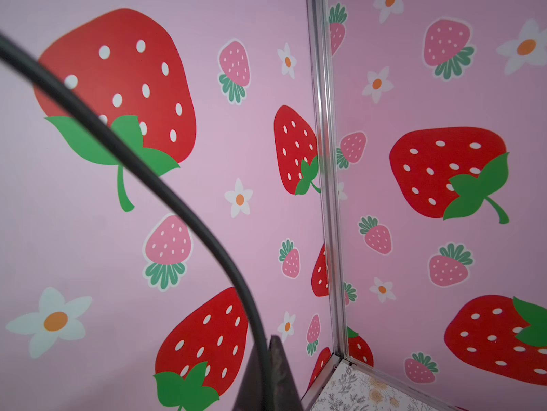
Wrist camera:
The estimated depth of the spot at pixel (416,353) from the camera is 55.1cm.
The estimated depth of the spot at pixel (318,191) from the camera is 59.8cm.
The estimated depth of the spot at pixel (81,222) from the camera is 24.5cm.
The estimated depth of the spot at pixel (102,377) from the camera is 25.8cm.
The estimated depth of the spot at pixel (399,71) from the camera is 46.2cm.
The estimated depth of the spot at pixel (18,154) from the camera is 21.1cm.
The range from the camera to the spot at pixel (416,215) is 49.2cm.
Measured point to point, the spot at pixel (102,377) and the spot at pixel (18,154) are 24.2cm apart.
